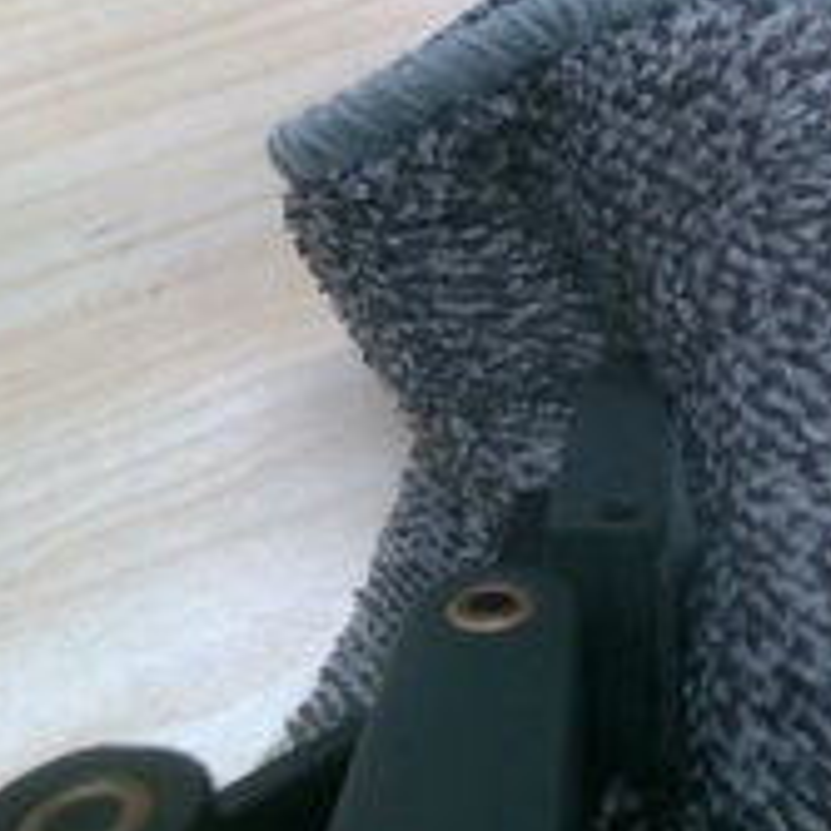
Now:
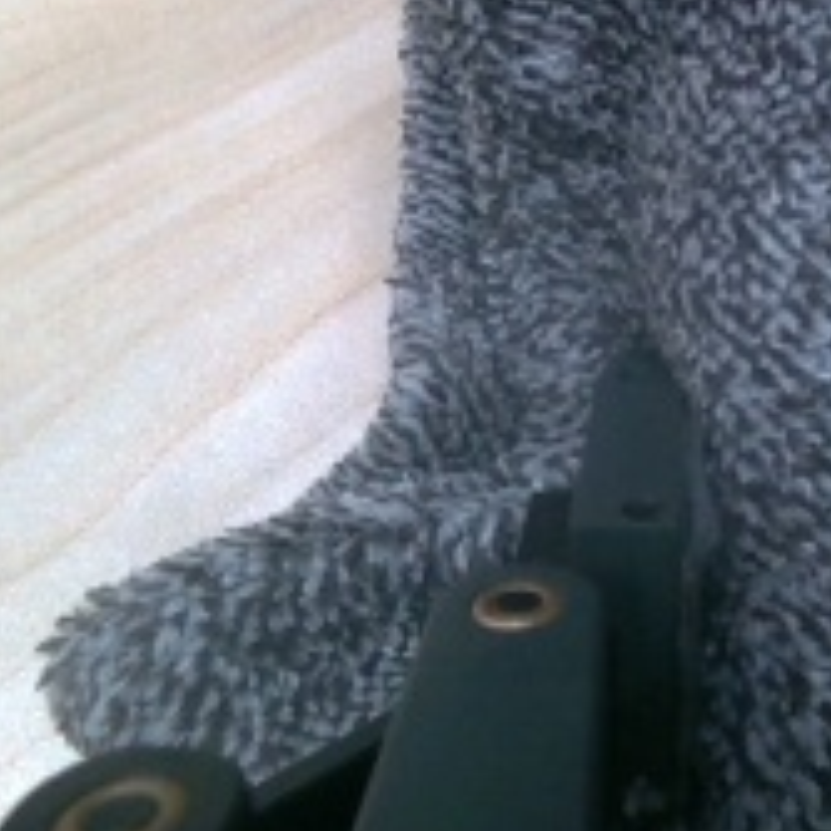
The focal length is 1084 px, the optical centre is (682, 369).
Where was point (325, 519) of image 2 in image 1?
out of view
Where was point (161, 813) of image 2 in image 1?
on the gripper
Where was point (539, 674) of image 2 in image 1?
on the gripper
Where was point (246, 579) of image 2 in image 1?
out of view
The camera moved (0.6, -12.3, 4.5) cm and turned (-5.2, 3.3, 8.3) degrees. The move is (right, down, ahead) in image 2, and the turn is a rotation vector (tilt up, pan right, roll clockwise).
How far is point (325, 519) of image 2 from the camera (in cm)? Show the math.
In image 1: out of view, so can't triangulate
Depth by eye: about 9.2 cm
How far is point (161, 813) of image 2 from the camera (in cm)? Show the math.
In image 1: it moves with the camera, so can't triangulate
Depth by eye: about 5.4 cm
